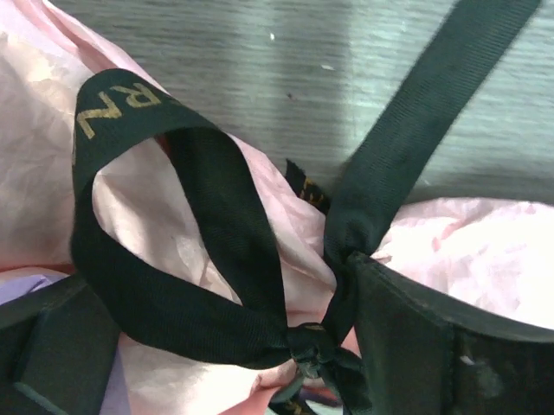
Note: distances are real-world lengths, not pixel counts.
Say how far the spot at pixel x=399, y=348 is from the spot at pixel x=390, y=196. -> 0.068 metres
What distance is the spot at pixel x=360, y=45 from the camera at? -> 0.128 metres
In this picture, how far from the camera is the spot at pixel x=399, y=348? -> 0.098 metres
How much distance separates the camera from the spot at pixel x=521, y=107? -> 0.146 metres
Could you estimate how far the spot at pixel x=67, y=158 is from the camera? -> 0.119 metres
depth from camera for the spot at pixel x=9, y=140 -> 0.112 metres
